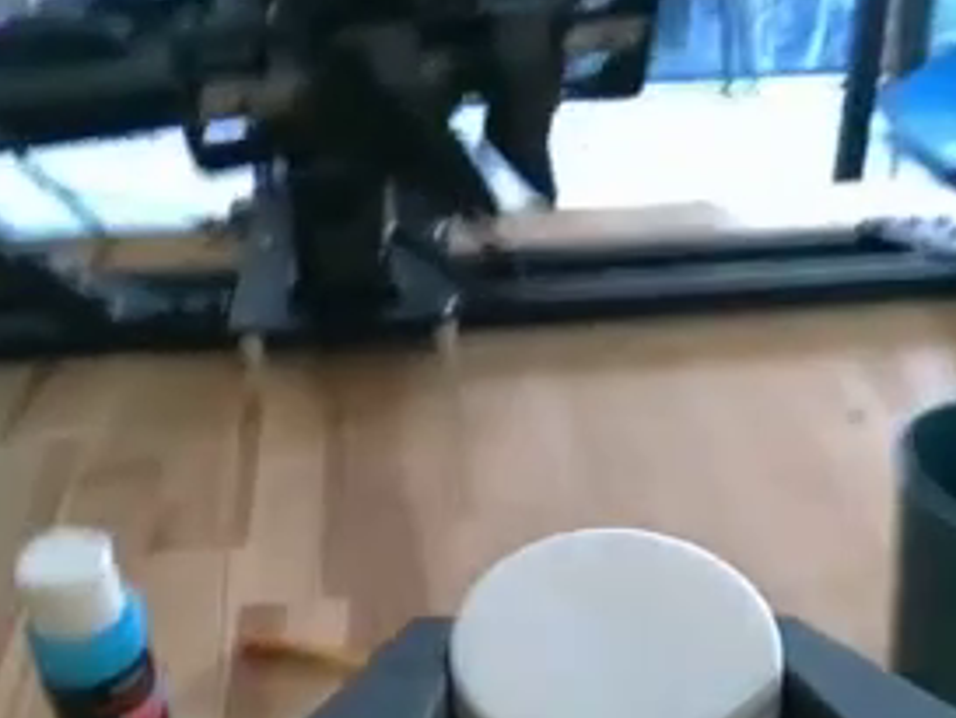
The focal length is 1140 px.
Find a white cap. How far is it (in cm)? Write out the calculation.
Pixel: (64, 565)
Opposite edges: (54, 529), (82, 634)
Apparent size = sqrt((82 - 54)^2 + (634 - 529)^2) = 109 px
Real size: about 3.2 cm
Depth = focal length * real size / apparent size = 1140 * 3.2 / 109 = 33.5 cm
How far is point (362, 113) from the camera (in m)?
0.386
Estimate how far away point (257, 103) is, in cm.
39.0
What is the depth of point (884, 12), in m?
2.295
